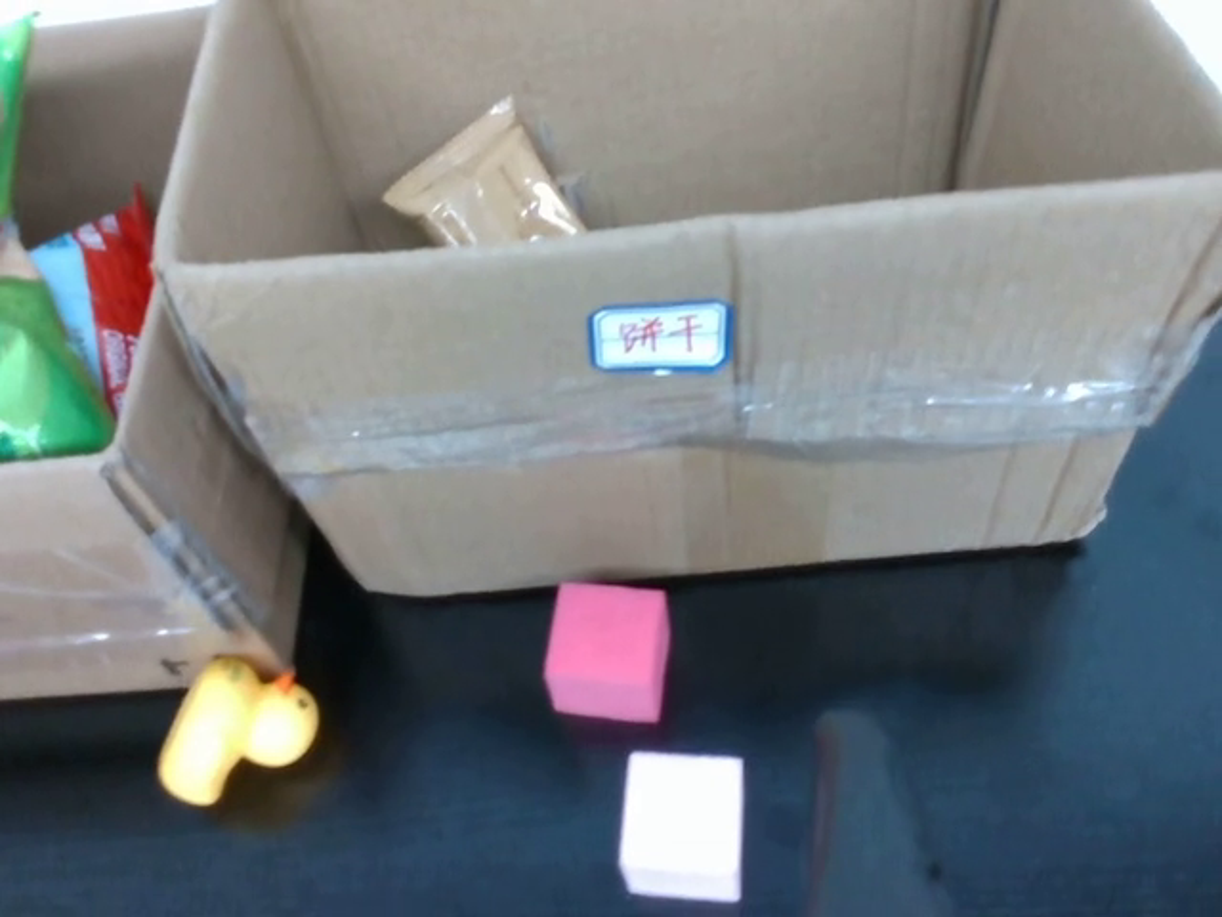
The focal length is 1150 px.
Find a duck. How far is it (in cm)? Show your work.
Location: (235, 715)
Endpoints: (211, 805), (264, 683)
Size in the image = sqrt((264 - 211)^2 + (805 - 683)^2) = 133 px
Real size ≈ 4.6 cm
Depth = focal length * real size / size in the image = 1150 * 4.6 / 133 = 39.8 cm
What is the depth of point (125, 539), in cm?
35.5
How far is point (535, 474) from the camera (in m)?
0.388
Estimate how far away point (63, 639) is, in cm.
40.1
